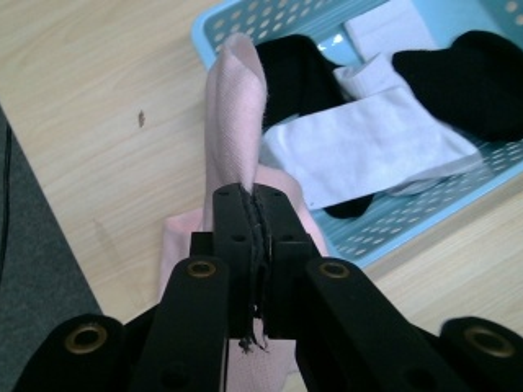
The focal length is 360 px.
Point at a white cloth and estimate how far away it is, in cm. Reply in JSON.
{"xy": [388, 30], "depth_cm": 33.3}
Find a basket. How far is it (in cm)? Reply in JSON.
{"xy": [363, 237], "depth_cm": 27.7}
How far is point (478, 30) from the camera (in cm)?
32.2
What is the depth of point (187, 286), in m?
0.068
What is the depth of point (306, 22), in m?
0.334
